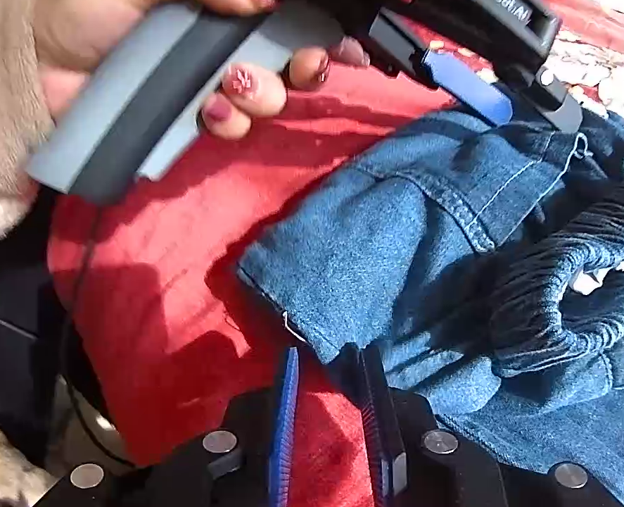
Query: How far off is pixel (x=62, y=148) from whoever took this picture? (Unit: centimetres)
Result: 12.6 centimetres
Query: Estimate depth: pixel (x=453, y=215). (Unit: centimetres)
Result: 16.1 centimetres
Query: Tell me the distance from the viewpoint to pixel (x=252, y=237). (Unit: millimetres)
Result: 210 millimetres
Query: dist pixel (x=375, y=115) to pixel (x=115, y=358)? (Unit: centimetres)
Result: 20.5 centimetres
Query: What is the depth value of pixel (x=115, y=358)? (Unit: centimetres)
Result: 19.8 centimetres
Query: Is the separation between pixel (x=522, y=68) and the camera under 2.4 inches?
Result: No
